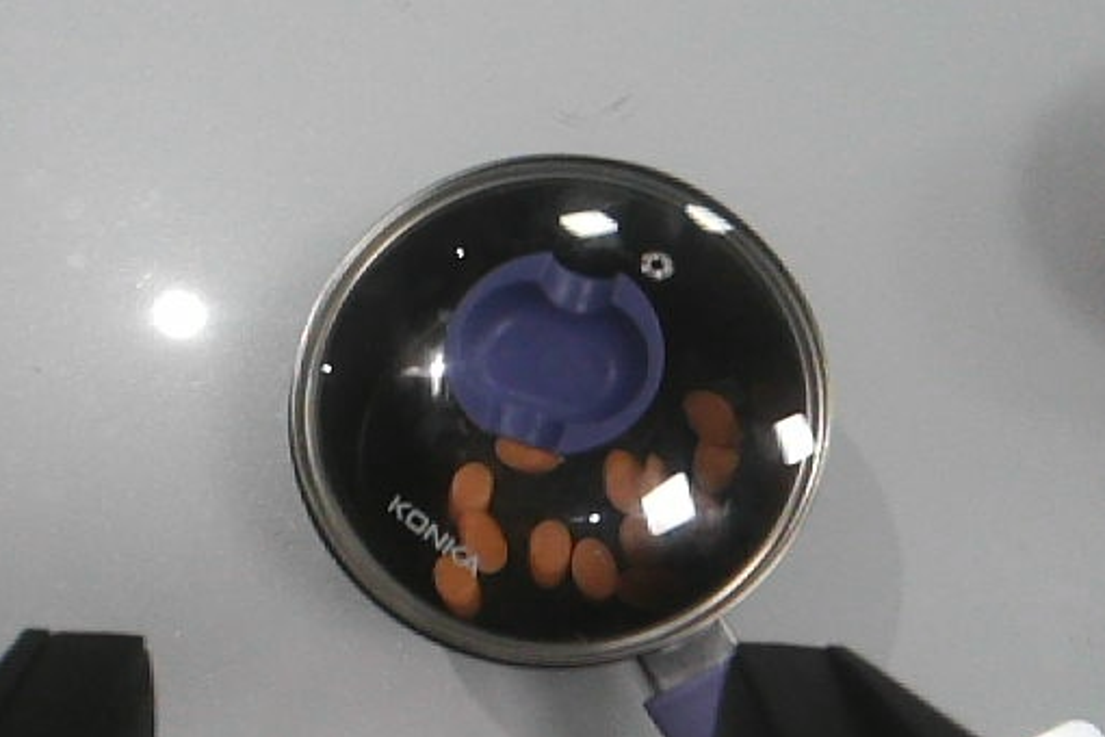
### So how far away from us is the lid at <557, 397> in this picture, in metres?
Roughly 0.30 m from the viewpoint.

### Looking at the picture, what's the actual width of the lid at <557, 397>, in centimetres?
roughly 17 cm

